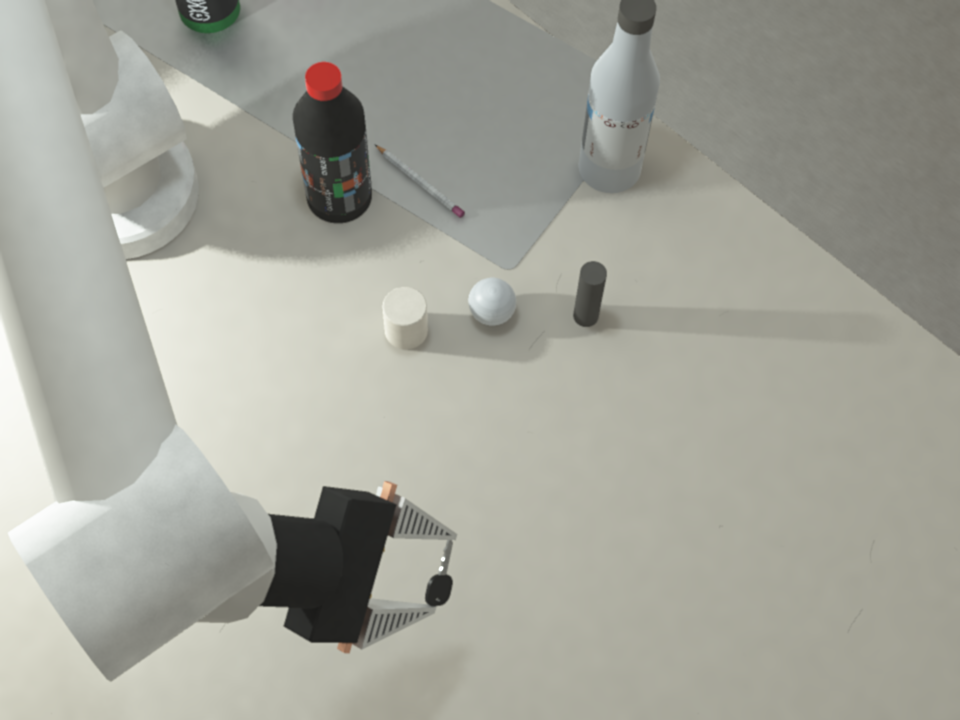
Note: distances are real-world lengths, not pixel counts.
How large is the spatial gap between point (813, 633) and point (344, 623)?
41.1 cm

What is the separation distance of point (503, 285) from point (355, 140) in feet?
0.591

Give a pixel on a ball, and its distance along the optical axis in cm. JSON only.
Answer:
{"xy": [492, 301], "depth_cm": 124.4}

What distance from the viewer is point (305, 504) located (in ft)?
3.942

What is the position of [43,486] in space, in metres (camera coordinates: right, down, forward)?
(-0.371, 0.107, 1.205)

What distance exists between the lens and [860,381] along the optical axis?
1260 millimetres

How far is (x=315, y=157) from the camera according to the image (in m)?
1.227

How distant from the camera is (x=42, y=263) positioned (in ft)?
2.775

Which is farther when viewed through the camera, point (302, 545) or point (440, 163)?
point (440, 163)

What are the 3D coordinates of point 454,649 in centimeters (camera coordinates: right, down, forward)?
(-2.1, 23.5, 114.9)

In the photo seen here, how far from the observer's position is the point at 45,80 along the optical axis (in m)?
0.877

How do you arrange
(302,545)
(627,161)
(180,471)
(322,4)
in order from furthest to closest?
(322,4) > (627,161) > (302,545) > (180,471)

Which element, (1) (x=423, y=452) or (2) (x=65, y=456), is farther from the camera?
(1) (x=423, y=452)

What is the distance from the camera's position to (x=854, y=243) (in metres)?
2.154

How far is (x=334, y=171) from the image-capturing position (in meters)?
1.243

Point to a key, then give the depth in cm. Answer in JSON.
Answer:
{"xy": [440, 581], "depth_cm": 106.0}

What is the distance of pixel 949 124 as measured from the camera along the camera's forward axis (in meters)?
2.253

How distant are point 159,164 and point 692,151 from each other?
50.3 cm

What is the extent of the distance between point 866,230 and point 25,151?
5.149ft
